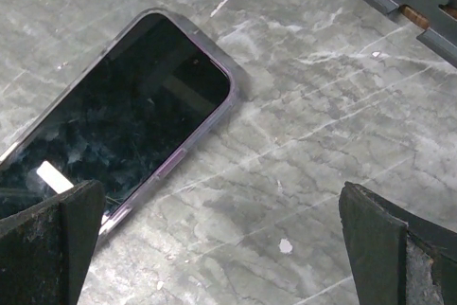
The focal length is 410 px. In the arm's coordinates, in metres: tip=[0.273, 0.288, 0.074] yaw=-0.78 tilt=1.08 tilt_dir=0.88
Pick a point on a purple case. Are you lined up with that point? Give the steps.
Purple case: at (224, 62)
Going straight down, the gripper lands at: (246, 202)
Gap right in the picture ≈ -0.012 m
Gap up in the picture ≈ 0.076 m
Picture right, in the arm's axes = (cos(yaw), sin(yaw)) = (cos(-0.78), sin(-0.78)) = (0.711, -0.703)
Picture up, in the arm's axes = (-sin(yaw), cos(yaw)) = (0.703, 0.711)
Move = gap right × picture right + gap up × picture up = -0.012 × (0.711, -0.703) + 0.076 × (0.703, 0.711) = (0.045, 0.062) m
Goal = tip + move = (0.273, 0.288) + (0.045, 0.062) = (0.318, 0.350) m
Length of the move = √(0.045² + 0.062²) = 0.077 m
Lined up (within 0.02 m)? 0.077 ≥ 0.02, so no
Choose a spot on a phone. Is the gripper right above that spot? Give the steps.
Phone: at (115, 131)
Going straight down, the gripper lands at: (246, 202)
Gap right in the picture ≈ -0.070 m
Gap up in the picture ≈ 0.038 m
Picture right, in the arm's axes = (cos(yaw), sin(yaw)) = (cos(-0.78), sin(-0.78)) = (0.711, -0.703)
Picture up, in the arm's axes = (-sin(yaw), cos(yaw)) = (0.703, 0.711)
Move = gap right × picture right + gap up × picture up = -0.070 × (0.711, -0.703) + 0.038 × (0.703, 0.711) = (-0.023, 0.076) m
Goal = tip + move = (0.273, 0.288) + (-0.023, 0.076) = (0.250, 0.364) m
Length of the move = √((-0.023)² + 0.076²) = 0.079 m
Lined up (within 0.02 m)? 0.079 ≥ 0.02, so no
